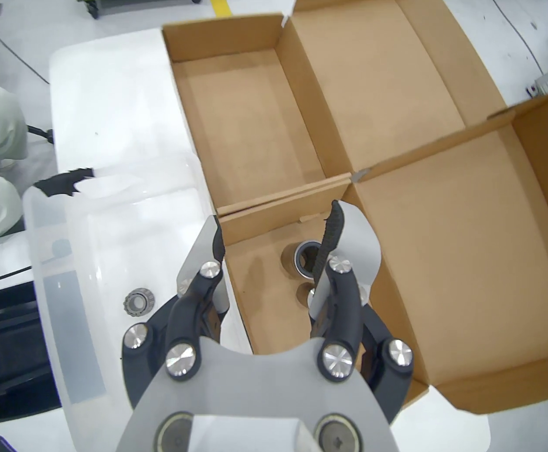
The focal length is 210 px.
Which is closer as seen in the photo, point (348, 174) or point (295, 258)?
point (295, 258)

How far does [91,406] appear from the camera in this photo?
269 millimetres

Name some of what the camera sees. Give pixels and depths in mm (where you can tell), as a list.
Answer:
- clear plastic bin (48,256)
- dark ring bearing (305,259)
- toothed bearing (137,302): 288 mm

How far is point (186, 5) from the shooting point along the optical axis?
3.359ft

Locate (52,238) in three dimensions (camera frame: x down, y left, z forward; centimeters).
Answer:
(2.0, 32.9, 28.5)

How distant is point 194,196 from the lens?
32.6 cm

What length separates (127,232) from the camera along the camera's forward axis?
304mm

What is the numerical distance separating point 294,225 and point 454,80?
34.6 cm

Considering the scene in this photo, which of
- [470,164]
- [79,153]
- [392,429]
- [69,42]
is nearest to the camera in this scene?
[470,164]

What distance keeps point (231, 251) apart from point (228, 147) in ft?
0.57

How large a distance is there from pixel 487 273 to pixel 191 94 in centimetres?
51.3

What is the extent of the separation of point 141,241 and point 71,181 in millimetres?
119

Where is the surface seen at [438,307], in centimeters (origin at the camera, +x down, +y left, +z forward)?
(10.7, -21.7, 27.2)

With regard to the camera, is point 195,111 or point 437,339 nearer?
point 437,339

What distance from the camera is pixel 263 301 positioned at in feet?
1.06

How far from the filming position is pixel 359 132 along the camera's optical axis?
308 millimetres

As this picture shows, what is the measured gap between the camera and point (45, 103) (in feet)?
2.64

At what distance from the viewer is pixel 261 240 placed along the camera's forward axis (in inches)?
13.17
